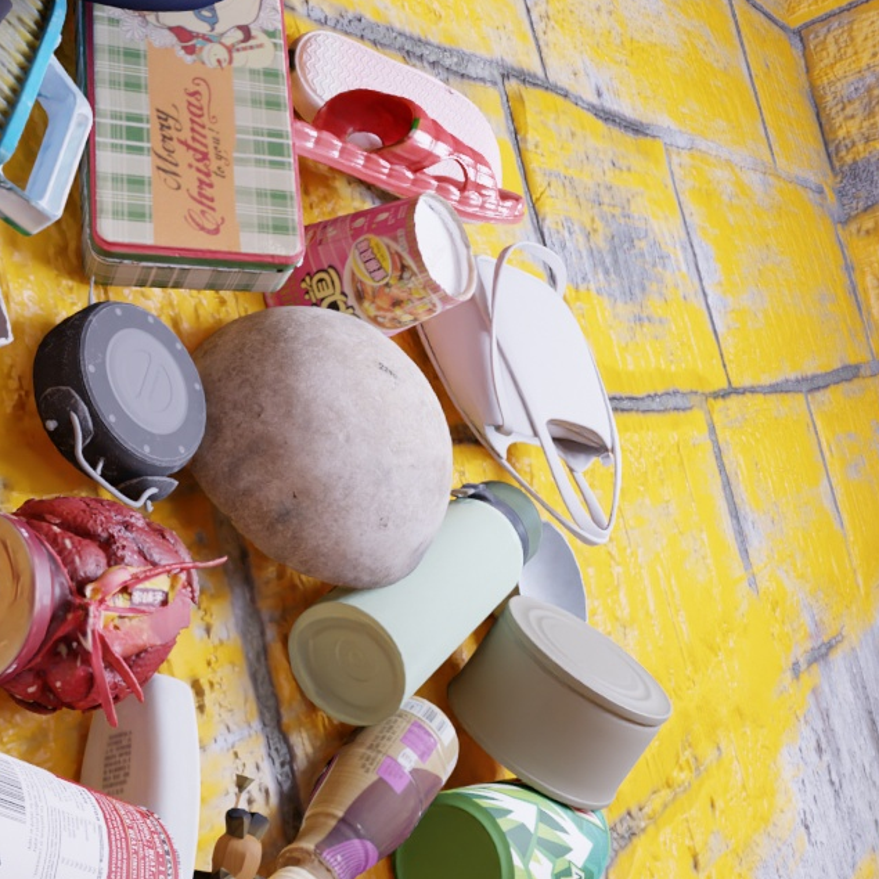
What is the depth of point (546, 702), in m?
0.788
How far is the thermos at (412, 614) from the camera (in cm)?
79.4
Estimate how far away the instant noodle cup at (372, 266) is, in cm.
80.0
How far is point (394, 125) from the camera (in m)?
0.905
